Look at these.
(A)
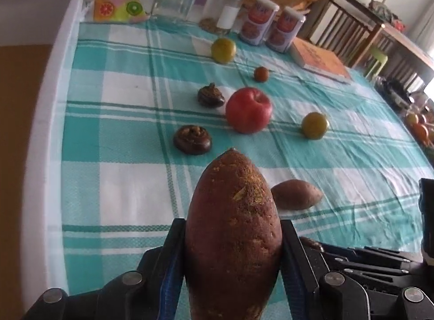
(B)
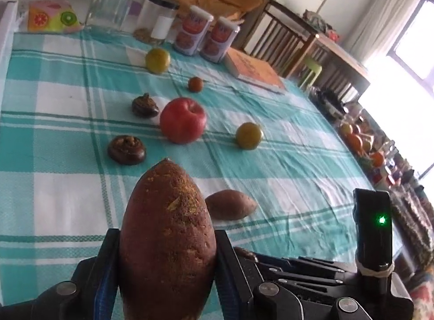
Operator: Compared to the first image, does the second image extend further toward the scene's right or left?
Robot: right
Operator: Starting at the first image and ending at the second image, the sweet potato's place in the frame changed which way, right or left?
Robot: left
